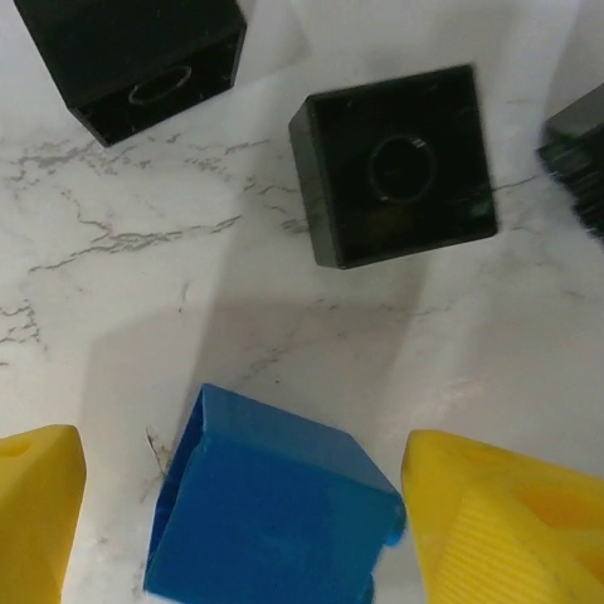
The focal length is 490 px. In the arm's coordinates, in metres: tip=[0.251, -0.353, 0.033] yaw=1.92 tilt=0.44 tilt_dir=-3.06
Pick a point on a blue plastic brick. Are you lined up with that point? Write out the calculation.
Blue plastic brick: pixel (278, 512)
Where the gripper would land: (243, 453)
Gap right in the image ≈ 0.003 m
Gap up in the image ≈ -0.002 m
Image right, in the arm's axes = (cos(yaw), sin(yaw)) = (cos(1.92), sin(1.92)) = (-0.342, 0.940)
Image up, in the arm's axes = (-sin(yaw), cos(yaw)) = (-0.940, -0.342)
Move = gap right · image right + gap up · image up = 0.003 · (-0.342, 0.940) + (-0.002) · (-0.940, -0.342) = (0.001, 0.004) m
Goal = tip + move = (0.251, -0.353) + (0.001, 0.004) = (0.252, -0.349) m
Distance to move = √(0.001² + 0.004²) = 0.004 m
Lined up (within 0.02 m)? 0.004 < 0.02, so yes
